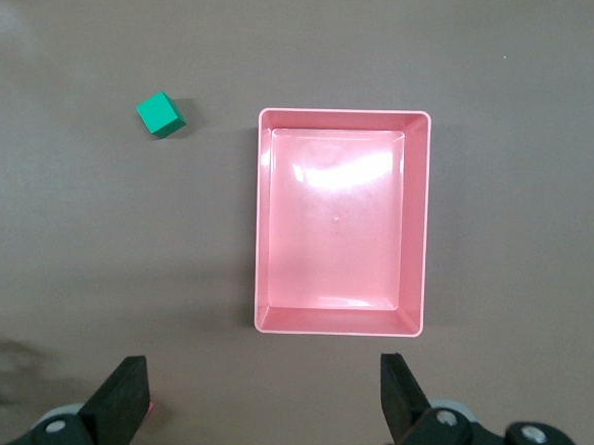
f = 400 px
What is the depth value of the pink bin @ [413, 227] in cm?
60.7 cm.
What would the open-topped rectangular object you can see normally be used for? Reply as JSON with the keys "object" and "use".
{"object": "plastic bin", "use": "holding or sorting small items"}
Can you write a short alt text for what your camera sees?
A small green block and a pink rectangular bin sit on a plain grey surface, with black gripper fingers at the bottom edge.
What's the distance to pixel [326, 115] from the camera position in cm?
58.1 cm.
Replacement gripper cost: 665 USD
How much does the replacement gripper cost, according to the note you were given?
665 USD
Do you think pixel [358, 13] or pixel [84, 444] is closer to the camera?
Pixel [84, 444].
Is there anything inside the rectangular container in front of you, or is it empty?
The container is empty.
Estimate depth: pixel [468, 269]. In cm, please.
66.2 cm.
